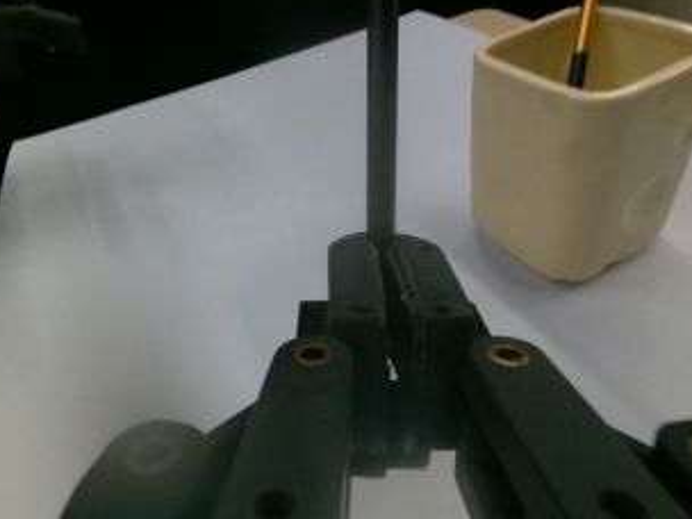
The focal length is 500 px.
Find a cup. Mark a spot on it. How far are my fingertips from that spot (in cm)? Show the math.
Where the fingertips would meet: at (375, 273), depth ≈ 11.2 cm
Cup: at (579, 149), depth ≈ 20.1 cm
Ahead = object depth − fingertip depth = 20.1 − 11.2 = 8.9 cm
Right of the fingertips ≈ 9.0 cm
Down from the fingertips ≈ -4.6 cm
Total distance = √(ahead² + right² + down²) = √(8.9² + 9.0² + (-4.6)²) = 13.5 cm
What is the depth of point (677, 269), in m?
0.256
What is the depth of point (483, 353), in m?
0.071
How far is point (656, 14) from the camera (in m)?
1.365
